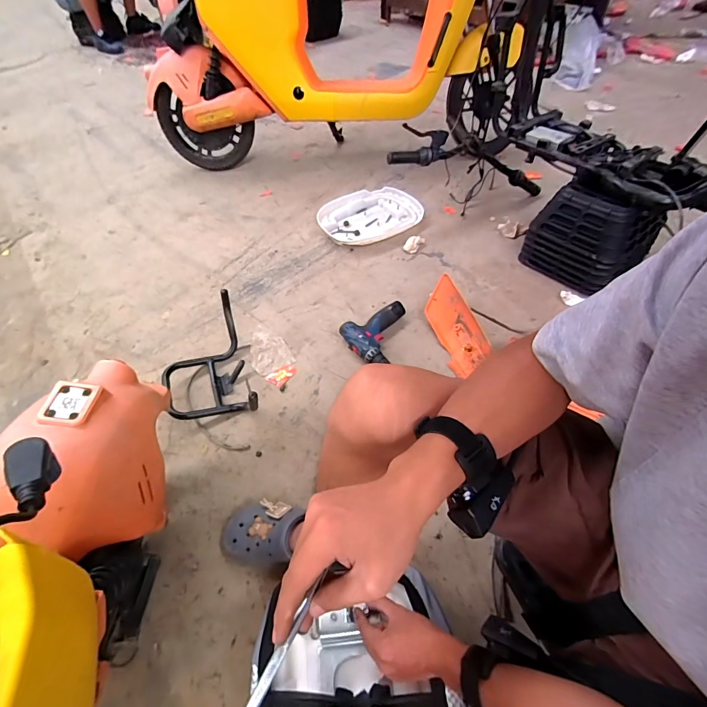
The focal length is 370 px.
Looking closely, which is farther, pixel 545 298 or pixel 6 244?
pixel 6 244

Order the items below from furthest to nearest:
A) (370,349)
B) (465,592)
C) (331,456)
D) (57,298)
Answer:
(57,298) > (370,349) > (465,592) > (331,456)

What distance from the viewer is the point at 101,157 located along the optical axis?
1.64 m

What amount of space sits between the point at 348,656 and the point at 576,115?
2.23 m

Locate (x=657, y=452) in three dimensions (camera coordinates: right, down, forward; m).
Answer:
(0.228, 0.074, 0.283)

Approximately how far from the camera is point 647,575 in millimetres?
281

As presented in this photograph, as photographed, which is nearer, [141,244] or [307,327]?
[307,327]

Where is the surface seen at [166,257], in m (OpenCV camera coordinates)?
(-0.607, -0.310, 1.203)

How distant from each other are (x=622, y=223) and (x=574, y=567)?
0.86 m

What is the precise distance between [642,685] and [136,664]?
0.68 meters

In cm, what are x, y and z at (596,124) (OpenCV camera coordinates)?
(108.1, -101.8, 169.9)

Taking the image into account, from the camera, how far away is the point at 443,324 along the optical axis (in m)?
0.98

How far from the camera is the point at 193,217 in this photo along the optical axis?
4.425 ft

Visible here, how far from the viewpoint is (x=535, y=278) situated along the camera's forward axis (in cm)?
109.5

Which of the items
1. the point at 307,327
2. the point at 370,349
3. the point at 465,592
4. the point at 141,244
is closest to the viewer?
the point at 465,592

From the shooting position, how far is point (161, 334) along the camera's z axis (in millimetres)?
1008

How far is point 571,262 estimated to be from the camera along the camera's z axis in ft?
3.32

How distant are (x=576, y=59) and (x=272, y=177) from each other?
71.04 inches

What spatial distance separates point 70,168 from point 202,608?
1.83 meters

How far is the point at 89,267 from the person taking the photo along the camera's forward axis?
1.20m

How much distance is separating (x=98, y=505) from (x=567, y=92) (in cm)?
243.5

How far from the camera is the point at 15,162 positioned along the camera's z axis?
164.6 cm

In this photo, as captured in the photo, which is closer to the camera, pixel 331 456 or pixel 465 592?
pixel 331 456
